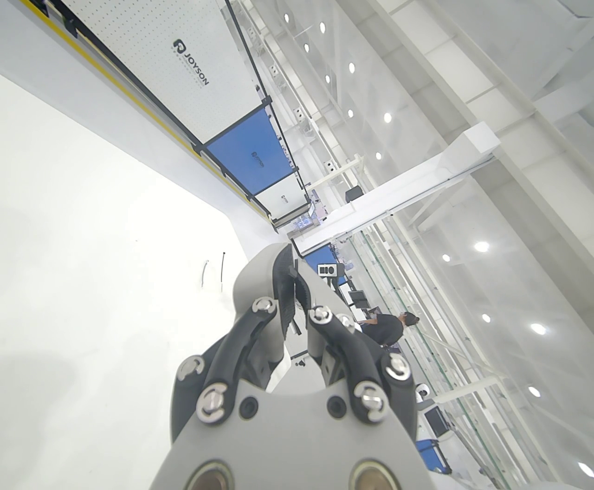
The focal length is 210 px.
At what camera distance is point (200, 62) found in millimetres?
1401

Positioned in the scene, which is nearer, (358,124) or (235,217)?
(235,217)

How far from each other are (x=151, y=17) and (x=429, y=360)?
19.648 ft

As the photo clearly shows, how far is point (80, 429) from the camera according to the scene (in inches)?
7.49

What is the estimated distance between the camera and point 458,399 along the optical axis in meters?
3.945

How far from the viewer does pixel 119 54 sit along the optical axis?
49.98 inches

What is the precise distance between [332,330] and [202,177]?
6.344 ft

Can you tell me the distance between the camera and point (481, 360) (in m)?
3.690

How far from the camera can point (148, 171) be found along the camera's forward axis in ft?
1.465

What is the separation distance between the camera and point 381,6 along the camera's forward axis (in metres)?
2.843

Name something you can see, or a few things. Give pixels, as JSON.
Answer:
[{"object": "ties", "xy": [222, 268]}]

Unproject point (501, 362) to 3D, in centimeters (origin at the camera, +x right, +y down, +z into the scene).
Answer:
(355.1, 191.1, 347.4)

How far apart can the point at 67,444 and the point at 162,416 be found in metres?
0.096

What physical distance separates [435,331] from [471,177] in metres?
3.012

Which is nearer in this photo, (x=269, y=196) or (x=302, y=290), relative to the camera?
(x=302, y=290)

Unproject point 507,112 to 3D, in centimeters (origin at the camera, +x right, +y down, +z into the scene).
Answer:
(248.9, -158.2, 237.4)

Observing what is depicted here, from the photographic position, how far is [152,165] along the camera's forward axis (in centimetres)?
124.8

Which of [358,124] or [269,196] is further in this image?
[358,124]
